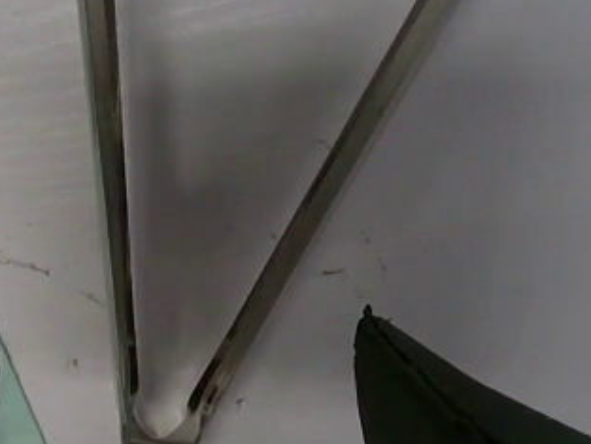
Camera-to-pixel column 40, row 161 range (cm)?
~18.2 centimeters

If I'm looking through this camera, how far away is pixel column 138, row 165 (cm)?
~18.2 centimeters

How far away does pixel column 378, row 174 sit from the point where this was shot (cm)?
~18.4 centimeters

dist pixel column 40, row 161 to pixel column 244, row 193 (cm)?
~5.2 centimeters

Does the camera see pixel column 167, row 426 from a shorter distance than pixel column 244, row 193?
no

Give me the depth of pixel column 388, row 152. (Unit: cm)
~18.1 centimeters

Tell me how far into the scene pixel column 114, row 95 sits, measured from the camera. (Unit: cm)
~17.3 centimeters

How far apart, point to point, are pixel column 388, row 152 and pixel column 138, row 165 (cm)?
~6.1 centimeters

